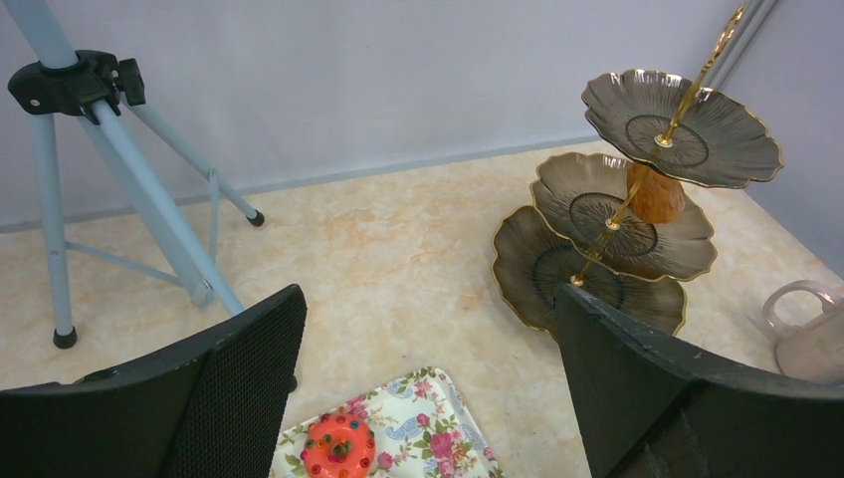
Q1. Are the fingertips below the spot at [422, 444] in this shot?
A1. No.

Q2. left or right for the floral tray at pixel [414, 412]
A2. It's left for the floral tray at pixel [414, 412].

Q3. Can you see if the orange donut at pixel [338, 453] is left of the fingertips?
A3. yes

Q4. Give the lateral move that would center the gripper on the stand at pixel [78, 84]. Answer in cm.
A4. Maybe 21.9cm to the left.

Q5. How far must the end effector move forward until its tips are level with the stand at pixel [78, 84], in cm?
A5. Roughly 16.3cm.

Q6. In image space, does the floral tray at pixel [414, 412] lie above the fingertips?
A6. No.

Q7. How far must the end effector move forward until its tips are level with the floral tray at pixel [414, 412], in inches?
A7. Approximately 2.7in.

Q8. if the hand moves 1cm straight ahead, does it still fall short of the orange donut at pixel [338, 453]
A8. yes

